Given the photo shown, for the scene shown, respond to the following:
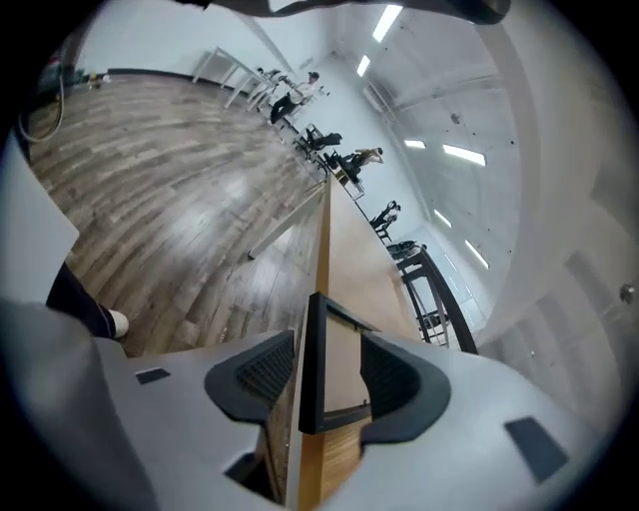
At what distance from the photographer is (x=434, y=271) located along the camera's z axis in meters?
0.952
